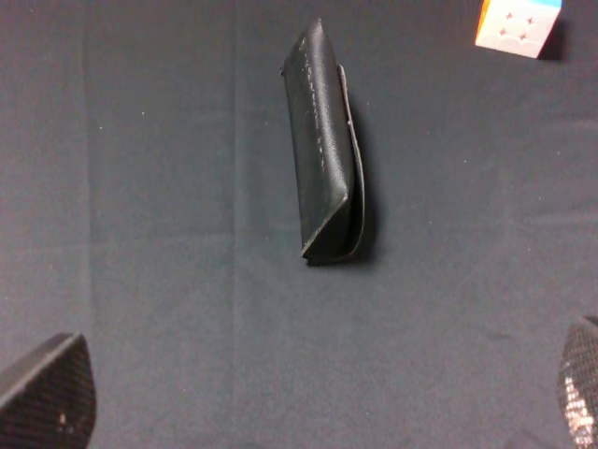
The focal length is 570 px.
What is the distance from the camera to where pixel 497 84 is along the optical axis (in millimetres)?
499

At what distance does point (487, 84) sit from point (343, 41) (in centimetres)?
13.3

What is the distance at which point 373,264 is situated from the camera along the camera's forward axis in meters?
0.408

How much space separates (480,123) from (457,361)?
0.206 meters

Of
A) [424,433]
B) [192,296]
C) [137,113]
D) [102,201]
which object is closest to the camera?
[424,433]

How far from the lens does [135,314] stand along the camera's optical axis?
385mm

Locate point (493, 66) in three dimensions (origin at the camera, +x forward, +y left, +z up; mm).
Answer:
(510, -174, 137)

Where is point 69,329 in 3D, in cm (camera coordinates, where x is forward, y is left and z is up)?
(37.9, 15.1, -7.1)

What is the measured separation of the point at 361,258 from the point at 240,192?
0.345 ft

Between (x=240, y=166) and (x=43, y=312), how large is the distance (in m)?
0.175

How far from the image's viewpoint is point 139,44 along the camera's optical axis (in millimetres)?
512

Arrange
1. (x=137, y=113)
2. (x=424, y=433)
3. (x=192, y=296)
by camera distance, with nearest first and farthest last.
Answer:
(x=424, y=433)
(x=192, y=296)
(x=137, y=113)

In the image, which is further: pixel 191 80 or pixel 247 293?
pixel 191 80

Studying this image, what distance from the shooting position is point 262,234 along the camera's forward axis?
0.417 m

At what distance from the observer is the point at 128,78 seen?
0.491 metres

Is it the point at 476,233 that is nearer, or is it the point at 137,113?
the point at 476,233

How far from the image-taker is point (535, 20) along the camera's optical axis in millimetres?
487

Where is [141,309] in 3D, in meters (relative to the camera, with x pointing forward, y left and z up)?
(0.387, 0.106, -0.059)

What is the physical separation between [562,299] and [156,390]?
279mm

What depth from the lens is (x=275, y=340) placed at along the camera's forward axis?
1.243 feet

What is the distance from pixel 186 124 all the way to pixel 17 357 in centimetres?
21.2

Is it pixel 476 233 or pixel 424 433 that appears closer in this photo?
pixel 424 433

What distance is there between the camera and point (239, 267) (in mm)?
404
